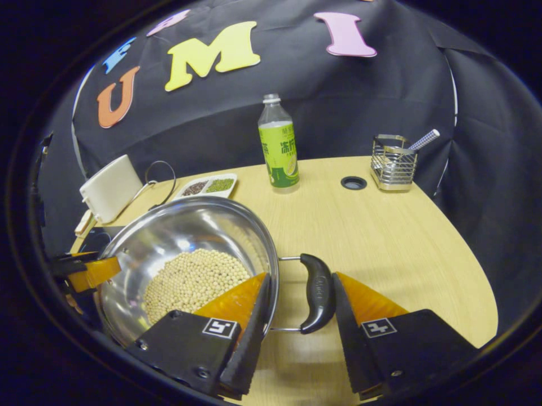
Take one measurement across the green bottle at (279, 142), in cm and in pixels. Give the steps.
Actual span ≈ 5.8 cm
Edge pixels: (261, 145), (294, 141)
Span in the image = √((294 - 261)² + (145 - 141)²) = 33 px
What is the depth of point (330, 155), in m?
0.602
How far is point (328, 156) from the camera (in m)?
0.603
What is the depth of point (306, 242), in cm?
25.3
